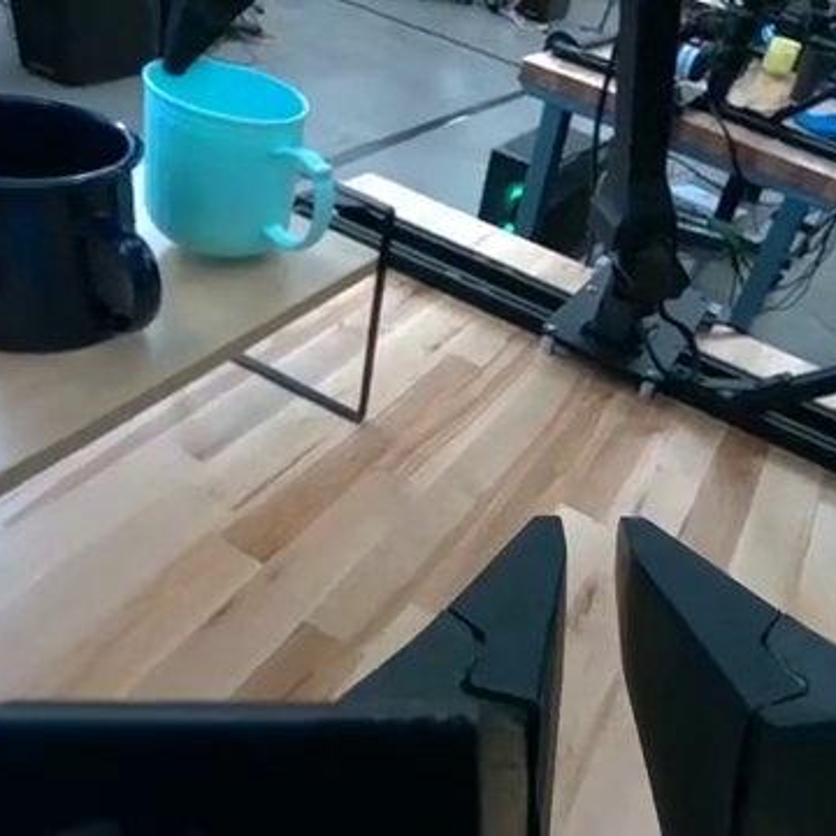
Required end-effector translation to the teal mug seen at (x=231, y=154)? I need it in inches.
7 inches left, 2 inches up and 13 inches forward to reach the teal mug seen at (x=231, y=154).
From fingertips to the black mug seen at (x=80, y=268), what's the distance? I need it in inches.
Roughly 13 inches.
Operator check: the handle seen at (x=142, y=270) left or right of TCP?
Left!
